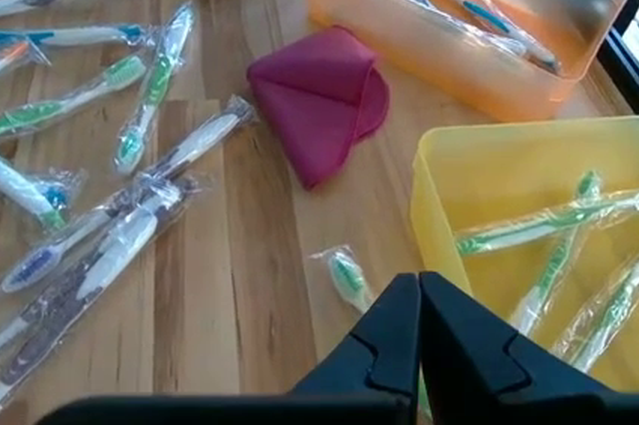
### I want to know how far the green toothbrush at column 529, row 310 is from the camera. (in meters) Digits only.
0.304

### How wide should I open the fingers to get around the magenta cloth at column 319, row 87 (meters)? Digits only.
0.095

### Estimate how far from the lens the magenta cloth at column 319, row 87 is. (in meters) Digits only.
0.373

